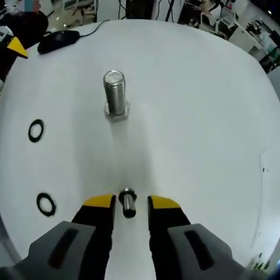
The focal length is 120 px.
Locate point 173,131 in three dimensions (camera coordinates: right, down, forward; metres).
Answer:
(0.045, -0.011, 0.161)

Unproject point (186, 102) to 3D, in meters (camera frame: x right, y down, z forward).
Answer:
(0.073, -0.058, 0.175)

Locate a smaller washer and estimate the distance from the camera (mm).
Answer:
(46, 204), 115 mm

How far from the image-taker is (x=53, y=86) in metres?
0.15

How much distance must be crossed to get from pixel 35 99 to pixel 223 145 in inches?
12.69

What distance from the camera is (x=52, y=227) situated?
0.11 meters

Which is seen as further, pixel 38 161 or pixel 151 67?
pixel 151 67

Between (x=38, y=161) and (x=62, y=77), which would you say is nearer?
(x=38, y=161)

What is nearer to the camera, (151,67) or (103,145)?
(103,145)

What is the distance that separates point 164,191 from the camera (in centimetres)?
14.2

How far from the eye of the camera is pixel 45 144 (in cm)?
13.4

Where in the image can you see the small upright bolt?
[127, 202]

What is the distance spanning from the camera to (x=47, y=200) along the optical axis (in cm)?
11.7

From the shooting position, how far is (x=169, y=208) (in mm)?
84

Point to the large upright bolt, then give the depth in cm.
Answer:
(115, 92), 10.2 cm

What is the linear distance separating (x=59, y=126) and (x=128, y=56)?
0.17 meters

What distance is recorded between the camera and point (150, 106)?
0.541ft

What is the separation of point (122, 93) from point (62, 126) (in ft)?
0.33

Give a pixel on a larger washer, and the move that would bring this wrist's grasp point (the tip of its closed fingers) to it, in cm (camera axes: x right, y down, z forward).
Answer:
[35,130], offset (-14.4, -7.9, 1.2)

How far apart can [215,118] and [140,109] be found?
0.13 metres

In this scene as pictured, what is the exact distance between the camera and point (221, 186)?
0.15 metres
